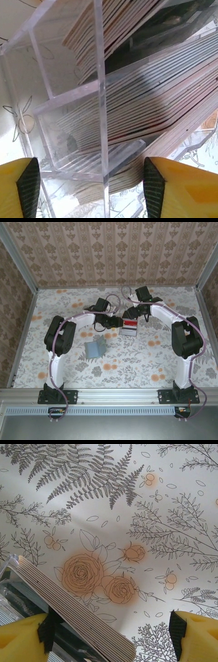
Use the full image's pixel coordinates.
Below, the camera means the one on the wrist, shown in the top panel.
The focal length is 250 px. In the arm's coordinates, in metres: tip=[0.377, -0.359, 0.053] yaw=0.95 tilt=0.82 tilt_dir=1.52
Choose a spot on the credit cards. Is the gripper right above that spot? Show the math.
Credit cards: pixel (159, 85)
Where the gripper would land: (90, 169)
Gap right in the image ≈ 0.003 m
Gap up in the image ≈ 0.033 m
Image right, in the arm's axes = (cos(yaw), sin(yaw)) = (cos(0.95), sin(0.95)) = (0.582, 0.813)
Image up, in the arm's axes = (-sin(yaw), cos(yaw)) = (-0.813, 0.582)
Move = gap right · image right + gap up · image up = 0.003 · (0.582, 0.813) + 0.033 · (-0.813, 0.582) = (-0.025, 0.022) m
Goal = tip + move = (0.377, -0.359) + (-0.025, 0.022) = (0.352, -0.337) m
Length of the move = √((-0.025)² + 0.022²) = 0.033 m
Lined up (within 0.02 m)? 0.033 ≥ 0.02, so no
